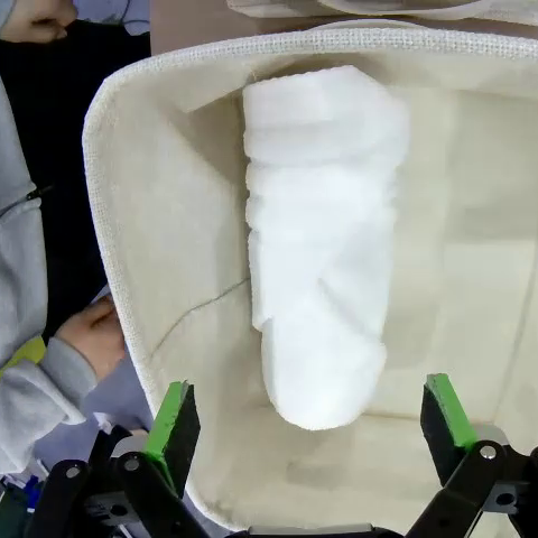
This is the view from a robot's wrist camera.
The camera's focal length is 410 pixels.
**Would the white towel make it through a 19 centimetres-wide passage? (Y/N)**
Y

